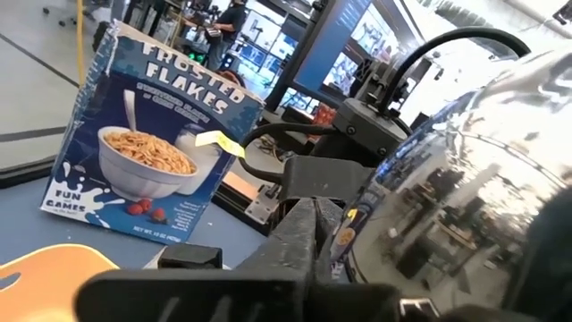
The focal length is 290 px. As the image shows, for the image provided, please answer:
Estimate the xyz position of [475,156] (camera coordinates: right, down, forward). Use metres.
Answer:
(0.051, -0.002, 0.078)

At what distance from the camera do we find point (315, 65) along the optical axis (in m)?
0.86

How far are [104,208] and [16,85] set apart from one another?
2.48 metres

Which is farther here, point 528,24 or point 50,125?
point 528,24

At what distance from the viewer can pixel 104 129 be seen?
365 millimetres

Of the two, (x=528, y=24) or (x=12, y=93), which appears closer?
(x=12, y=93)

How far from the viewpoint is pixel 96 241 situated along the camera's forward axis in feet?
1.28

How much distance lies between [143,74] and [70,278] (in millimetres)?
240

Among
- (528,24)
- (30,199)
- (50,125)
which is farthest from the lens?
(528,24)

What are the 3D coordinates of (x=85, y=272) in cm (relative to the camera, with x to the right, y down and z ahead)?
(-20.7, 11.0, 29.1)

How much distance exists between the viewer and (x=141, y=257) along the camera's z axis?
40.9 centimetres

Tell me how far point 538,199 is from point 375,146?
0.16m

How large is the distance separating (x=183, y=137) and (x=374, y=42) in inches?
31.04

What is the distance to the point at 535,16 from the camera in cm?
310.8

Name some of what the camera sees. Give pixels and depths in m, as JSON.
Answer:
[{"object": "blue table", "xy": [54, 235], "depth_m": 0.367}]

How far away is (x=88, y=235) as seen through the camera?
39.4cm

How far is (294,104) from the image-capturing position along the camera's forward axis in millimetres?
950

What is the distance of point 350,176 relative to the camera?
17.6cm
